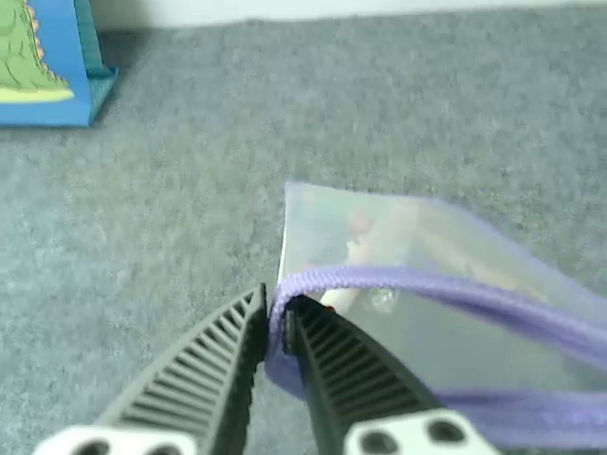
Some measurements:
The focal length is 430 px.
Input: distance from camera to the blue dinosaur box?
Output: 372 mm.
